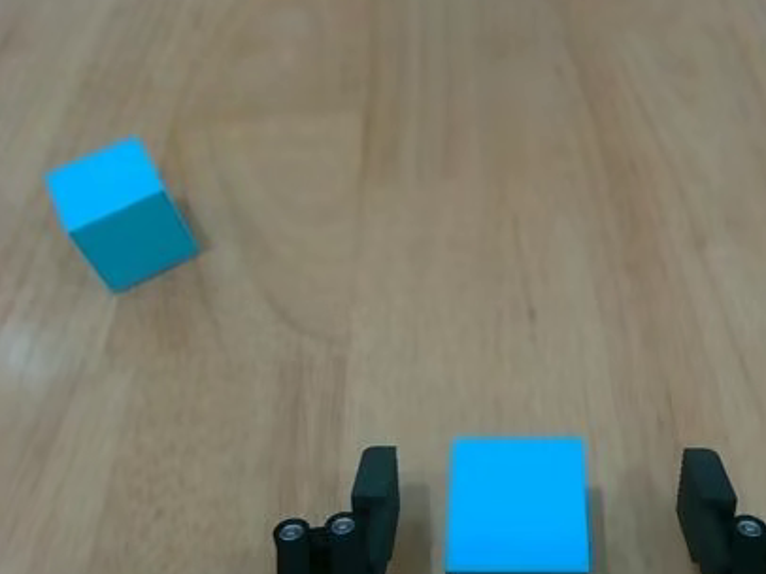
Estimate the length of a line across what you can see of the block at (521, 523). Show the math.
Actual size ≈ 3.0 cm
Endpoints: (446, 523), (591, 523)
Size in pixels = 591 - 446 = 145 px
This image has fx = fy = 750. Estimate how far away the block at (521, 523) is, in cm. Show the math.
Distance from the camera = focal length × actual size / size in pixels = 750 × 3.0 / 145 = 15.5 cm
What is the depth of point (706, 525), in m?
0.15
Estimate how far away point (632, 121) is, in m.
0.27
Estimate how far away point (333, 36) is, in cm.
31.3
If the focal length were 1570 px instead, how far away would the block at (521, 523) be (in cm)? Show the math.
Distance from the camera = focal length × actual size / size in pixels = 1570 × 3.0 / 145 = 32.5 cm
